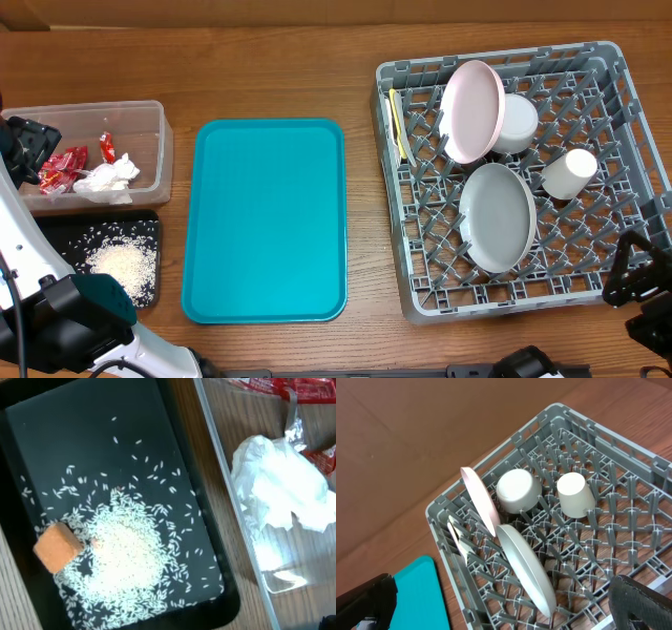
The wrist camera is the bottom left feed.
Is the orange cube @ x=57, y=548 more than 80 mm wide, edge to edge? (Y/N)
N.
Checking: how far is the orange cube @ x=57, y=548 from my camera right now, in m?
0.33
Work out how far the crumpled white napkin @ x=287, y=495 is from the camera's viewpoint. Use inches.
11
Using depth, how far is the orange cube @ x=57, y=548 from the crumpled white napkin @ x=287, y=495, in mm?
211
